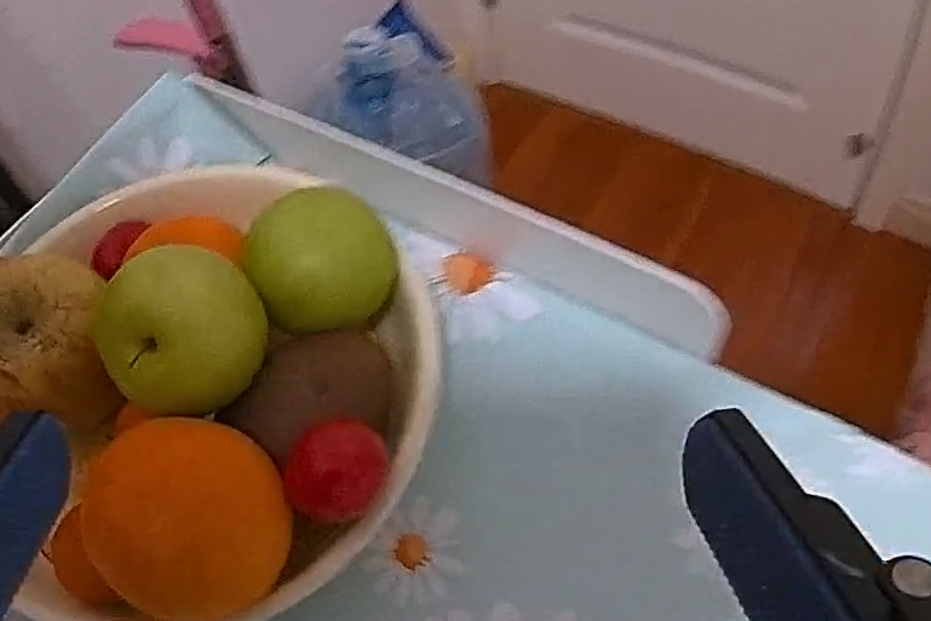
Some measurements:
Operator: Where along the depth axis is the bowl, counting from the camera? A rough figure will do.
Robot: around 12 inches
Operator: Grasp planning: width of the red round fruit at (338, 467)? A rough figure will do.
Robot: around 1 inch
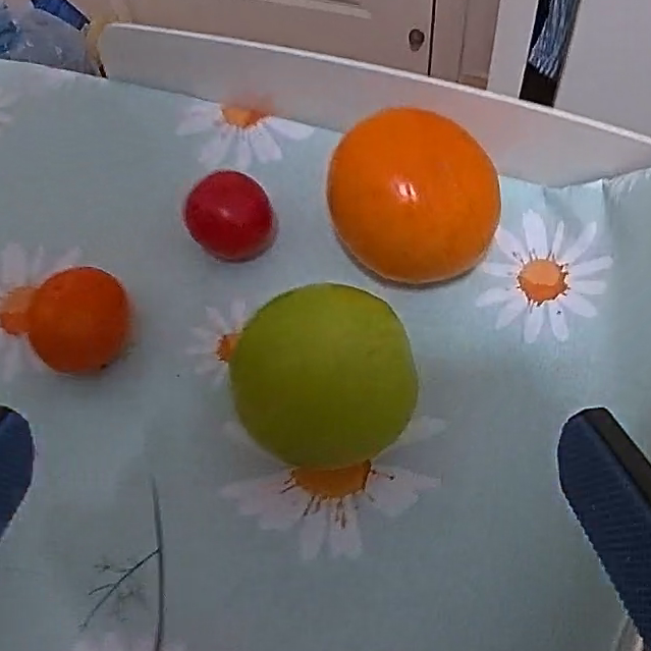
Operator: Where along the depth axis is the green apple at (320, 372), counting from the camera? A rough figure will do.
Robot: around 6 inches
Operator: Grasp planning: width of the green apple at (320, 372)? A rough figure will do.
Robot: around 2 inches
